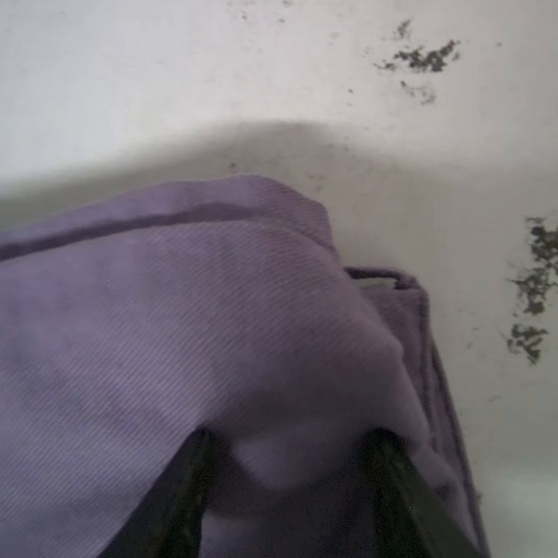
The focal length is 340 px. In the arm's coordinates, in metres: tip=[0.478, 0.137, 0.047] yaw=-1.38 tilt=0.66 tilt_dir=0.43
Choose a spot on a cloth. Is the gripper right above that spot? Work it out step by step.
Cloth: at (23, 362)
Where the gripper would land: (307, 417)
Offset right in the picture ≈ -0.078 m
Offset up in the picture ≈ 0.021 m
Picture right, in the arm's axes = (cos(yaw), sin(yaw)) = (cos(-1.38), sin(-1.38)) = (0.190, -0.982)
Picture up, in the arm's axes = (-sin(yaw), cos(yaw)) = (0.982, 0.190)
Move = offset right · picture right + offset up · picture up = -0.078 · (0.190, -0.982) + 0.021 · (0.982, 0.190) = (0.006, 0.081) m
New position = tip + move = (0.478, 0.137) + (0.006, 0.081) = (0.484, 0.218) m
Length of the move = √(0.006² + 0.081²) = 0.081 m
Lined up (within 0.02 m)? 0.081 ≥ 0.02, so no
